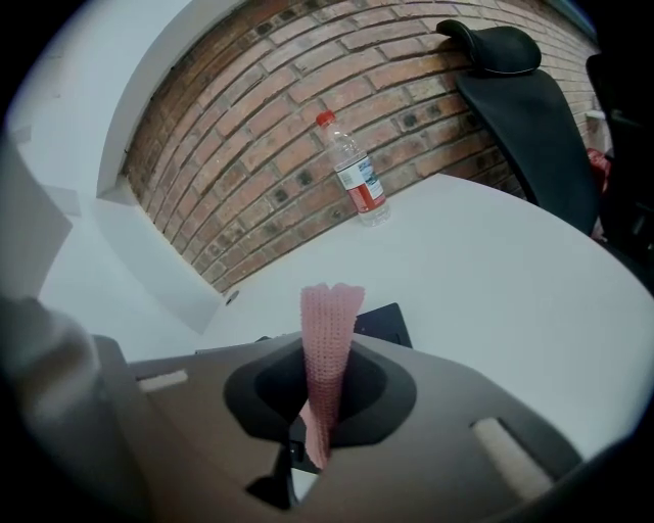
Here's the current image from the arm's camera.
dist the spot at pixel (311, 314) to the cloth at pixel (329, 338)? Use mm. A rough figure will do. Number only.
15
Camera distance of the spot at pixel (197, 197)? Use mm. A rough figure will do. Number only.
374
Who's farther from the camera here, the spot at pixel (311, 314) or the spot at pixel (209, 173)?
spot at pixel (209, 173)
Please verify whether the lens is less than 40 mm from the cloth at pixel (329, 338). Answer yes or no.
no
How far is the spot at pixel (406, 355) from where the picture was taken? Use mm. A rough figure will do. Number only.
66
